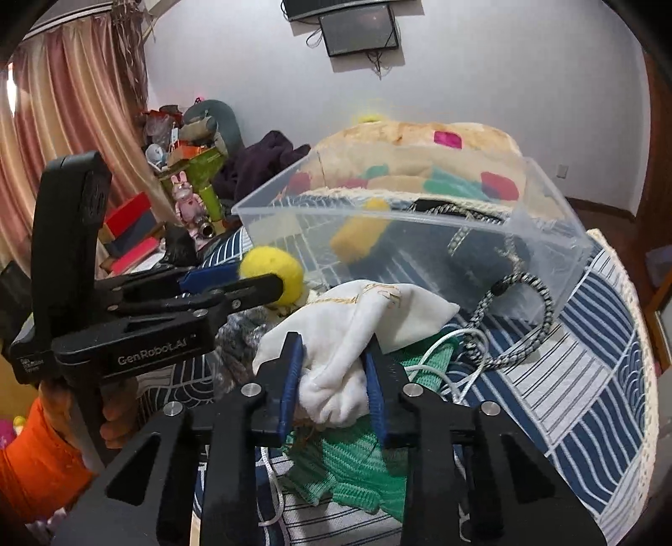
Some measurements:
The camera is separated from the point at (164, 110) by 1328 millimeters.
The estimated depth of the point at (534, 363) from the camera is 120 millimeters.
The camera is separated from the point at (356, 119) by 1325 millimeters.
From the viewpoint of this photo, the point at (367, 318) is 110 millimeters away.
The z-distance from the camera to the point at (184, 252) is 674 millimeters.
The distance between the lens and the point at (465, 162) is 226 millimeters.
